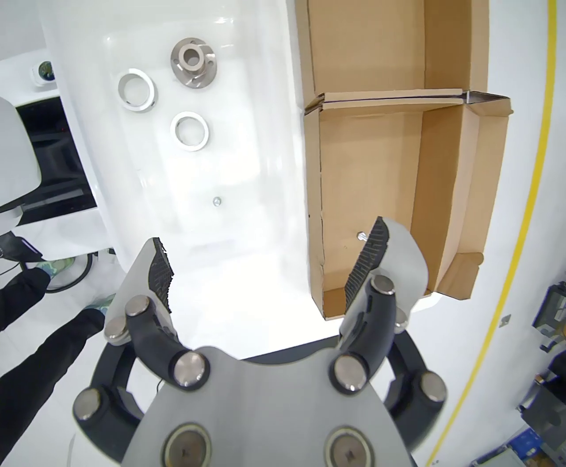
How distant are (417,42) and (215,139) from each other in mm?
339

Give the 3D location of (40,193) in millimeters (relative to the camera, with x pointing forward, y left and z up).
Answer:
(557, 632, 83)

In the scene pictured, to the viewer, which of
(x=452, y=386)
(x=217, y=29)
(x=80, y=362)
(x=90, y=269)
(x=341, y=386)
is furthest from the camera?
(x=452, y=386)

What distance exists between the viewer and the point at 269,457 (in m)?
0.043

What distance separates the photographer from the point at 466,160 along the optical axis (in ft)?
1.038

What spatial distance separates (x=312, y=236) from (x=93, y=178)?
32.7 cm

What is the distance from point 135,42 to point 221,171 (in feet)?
0.604

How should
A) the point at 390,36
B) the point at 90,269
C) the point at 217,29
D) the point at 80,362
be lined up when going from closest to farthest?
the point at 217,29 < the point at 390,36 < the point at 90,269 < the point at 80,362

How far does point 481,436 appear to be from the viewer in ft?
8.631

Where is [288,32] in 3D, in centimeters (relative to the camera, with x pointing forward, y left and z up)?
(27.0, -2.2, 25.3)

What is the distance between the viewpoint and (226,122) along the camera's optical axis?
0.296m

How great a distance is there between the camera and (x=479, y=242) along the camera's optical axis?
18.97 inches

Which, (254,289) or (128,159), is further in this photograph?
(254,289)

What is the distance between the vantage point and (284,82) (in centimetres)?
29.1

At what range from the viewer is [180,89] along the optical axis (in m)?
0.274

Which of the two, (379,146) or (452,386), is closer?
(379,146)

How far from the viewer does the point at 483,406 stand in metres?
2.263

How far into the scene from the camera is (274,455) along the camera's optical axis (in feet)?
0.143

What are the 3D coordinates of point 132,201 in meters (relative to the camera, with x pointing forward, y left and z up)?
(0.308, 0.203, 0.032)

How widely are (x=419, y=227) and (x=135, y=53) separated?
508 millimetres

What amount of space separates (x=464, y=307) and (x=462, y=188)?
6.047 feet

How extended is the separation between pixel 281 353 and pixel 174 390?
46.4 cm

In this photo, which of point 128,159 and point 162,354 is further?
point 128,159
